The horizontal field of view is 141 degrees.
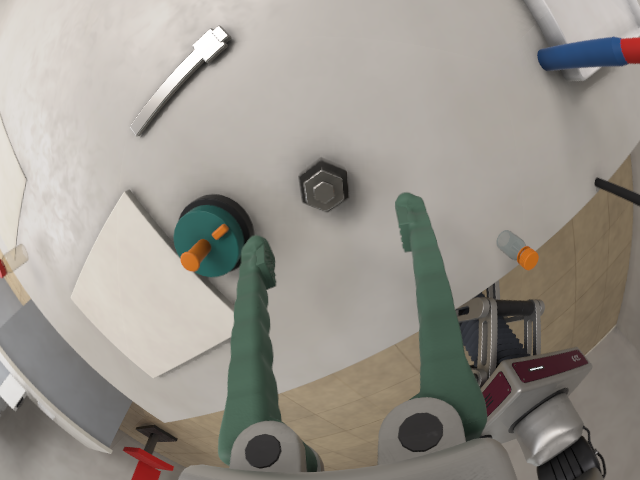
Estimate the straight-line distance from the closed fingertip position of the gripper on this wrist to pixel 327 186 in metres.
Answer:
0.06

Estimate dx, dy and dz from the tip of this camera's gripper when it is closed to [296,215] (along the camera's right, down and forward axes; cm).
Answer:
(-3.3, -2.0, 9.9)

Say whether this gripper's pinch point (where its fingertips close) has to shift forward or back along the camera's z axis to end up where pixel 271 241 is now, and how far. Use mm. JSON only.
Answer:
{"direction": "forward", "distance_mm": 112}

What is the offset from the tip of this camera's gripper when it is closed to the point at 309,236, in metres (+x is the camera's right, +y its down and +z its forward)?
(-0.020, 0.003, 0.109)

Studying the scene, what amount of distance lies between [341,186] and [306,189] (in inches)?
1.19

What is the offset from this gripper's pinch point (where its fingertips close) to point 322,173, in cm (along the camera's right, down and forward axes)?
(-0.6, -5.0, 4.1)

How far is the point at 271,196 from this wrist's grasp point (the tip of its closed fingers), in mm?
115

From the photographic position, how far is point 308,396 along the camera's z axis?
70.88 inches

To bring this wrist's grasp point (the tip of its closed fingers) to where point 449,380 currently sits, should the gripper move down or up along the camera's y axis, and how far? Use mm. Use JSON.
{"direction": "down", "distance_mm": 40}

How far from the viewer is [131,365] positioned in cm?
41.6

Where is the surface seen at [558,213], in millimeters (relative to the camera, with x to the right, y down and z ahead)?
(342, -38, 259)

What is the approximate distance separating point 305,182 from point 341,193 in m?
0.03

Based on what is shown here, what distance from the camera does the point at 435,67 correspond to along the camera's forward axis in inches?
7.97

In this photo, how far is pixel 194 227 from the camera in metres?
0.24

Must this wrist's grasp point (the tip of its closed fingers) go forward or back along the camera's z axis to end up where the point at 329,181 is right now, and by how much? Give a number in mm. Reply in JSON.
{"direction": "forward", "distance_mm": 44}

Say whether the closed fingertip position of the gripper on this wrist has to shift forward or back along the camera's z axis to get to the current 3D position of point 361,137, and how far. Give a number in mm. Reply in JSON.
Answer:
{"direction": "forward", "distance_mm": 64}

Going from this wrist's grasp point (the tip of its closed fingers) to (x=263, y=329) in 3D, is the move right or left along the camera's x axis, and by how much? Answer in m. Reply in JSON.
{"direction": "left", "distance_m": 0.031}

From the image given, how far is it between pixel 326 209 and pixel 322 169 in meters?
0.04

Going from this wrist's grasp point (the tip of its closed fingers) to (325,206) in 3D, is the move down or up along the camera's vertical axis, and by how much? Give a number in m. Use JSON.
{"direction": "up", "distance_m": 0.023}

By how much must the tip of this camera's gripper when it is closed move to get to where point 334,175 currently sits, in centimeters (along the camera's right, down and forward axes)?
(0.4, -4.8, 4.2)
